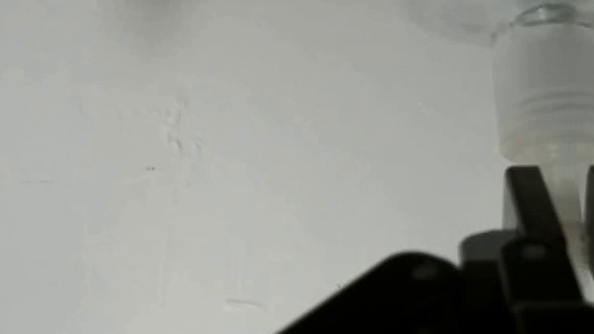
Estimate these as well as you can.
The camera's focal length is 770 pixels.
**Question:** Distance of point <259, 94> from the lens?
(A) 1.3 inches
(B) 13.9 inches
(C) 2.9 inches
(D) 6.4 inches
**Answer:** B

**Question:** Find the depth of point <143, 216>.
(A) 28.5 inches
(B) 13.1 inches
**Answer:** B

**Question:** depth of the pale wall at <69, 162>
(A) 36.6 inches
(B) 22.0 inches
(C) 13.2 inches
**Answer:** C

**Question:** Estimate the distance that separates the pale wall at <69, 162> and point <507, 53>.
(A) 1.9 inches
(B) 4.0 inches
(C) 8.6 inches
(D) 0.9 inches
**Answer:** C

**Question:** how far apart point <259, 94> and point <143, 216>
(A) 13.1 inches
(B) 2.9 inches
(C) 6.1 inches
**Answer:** B

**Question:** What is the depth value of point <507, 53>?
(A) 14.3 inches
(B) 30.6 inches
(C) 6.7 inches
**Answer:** C

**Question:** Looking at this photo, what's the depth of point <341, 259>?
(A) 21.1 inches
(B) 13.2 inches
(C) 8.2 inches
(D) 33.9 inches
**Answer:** B

